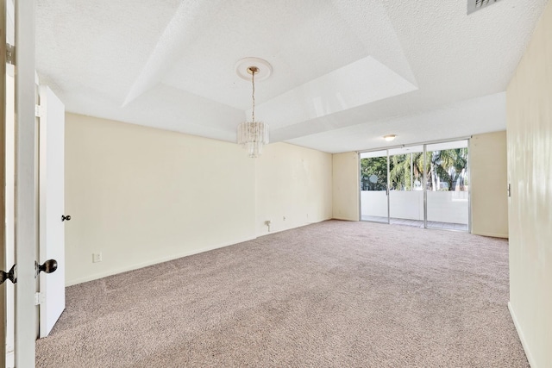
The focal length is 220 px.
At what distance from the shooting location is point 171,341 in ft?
5.51

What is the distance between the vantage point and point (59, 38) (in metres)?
1.40

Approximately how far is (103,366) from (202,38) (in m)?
2.51

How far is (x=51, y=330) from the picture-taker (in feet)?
5.92

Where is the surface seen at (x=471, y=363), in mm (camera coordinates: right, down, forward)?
(1272, 1168, 1444)

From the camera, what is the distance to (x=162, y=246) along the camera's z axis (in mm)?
3424

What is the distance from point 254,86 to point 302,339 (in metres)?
2.57

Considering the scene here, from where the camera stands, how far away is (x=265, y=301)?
7.34 feet

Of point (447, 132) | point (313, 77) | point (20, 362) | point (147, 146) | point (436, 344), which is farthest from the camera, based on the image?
point (447, 132)

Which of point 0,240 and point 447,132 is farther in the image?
point 447,132

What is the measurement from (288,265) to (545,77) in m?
2.95

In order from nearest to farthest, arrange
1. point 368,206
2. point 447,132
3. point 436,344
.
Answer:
point 436,344 → point 447,132 → point 368,206

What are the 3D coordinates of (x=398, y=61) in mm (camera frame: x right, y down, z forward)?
(1020, -1016, 1841)

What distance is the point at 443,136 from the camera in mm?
5129

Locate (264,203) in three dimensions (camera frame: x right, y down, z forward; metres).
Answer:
(-0.27, 0.46, 5.19)

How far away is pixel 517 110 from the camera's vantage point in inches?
65.9

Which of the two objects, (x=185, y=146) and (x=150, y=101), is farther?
(x=185, y=146)

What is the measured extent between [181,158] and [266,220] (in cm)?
244

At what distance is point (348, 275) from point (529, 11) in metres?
2.69

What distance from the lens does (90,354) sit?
1564 millimetres

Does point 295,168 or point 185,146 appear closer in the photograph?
point 185,146

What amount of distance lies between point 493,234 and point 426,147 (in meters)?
2.46

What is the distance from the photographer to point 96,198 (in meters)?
2.82
